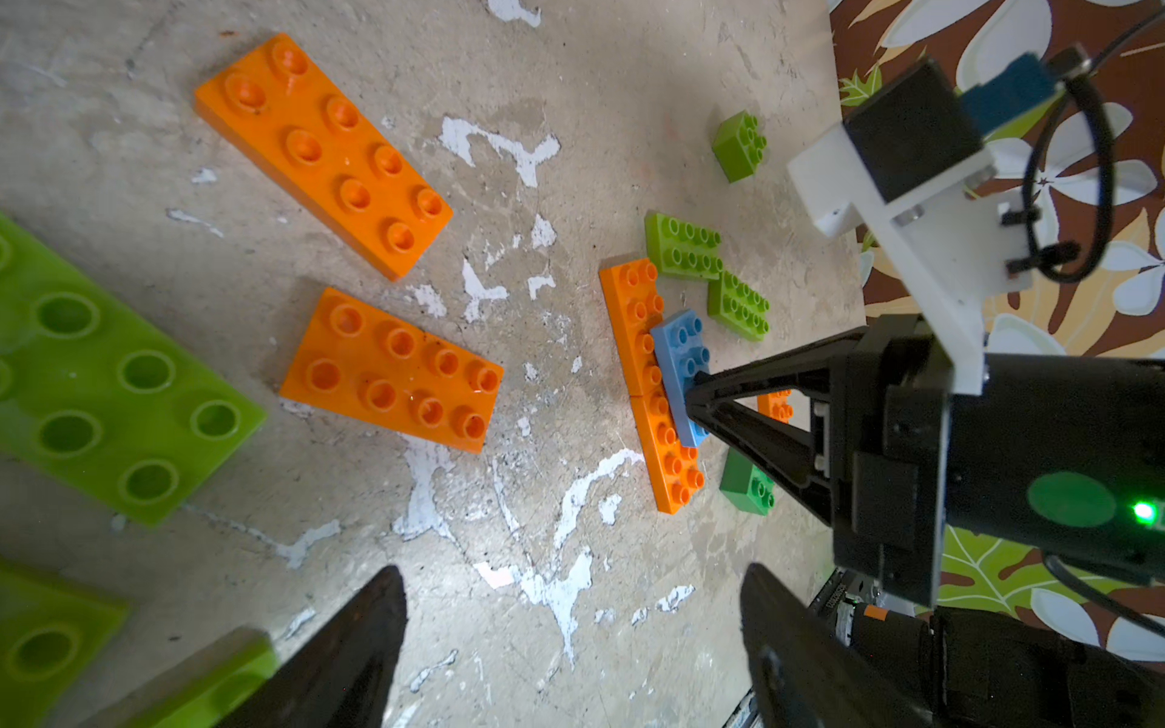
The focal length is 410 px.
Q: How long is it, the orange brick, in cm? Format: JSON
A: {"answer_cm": 6.2}
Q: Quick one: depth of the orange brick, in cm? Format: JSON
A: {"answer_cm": 12.9}
